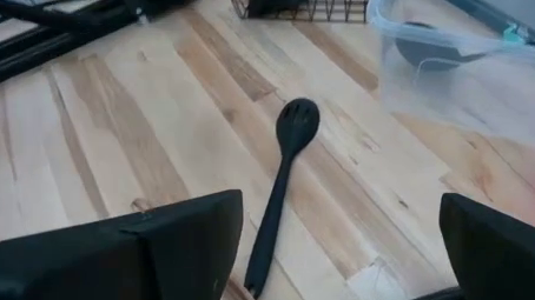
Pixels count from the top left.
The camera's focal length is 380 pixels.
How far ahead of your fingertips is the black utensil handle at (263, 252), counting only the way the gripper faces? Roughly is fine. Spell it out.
twenty-four centimetres
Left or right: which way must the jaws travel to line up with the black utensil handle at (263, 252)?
left
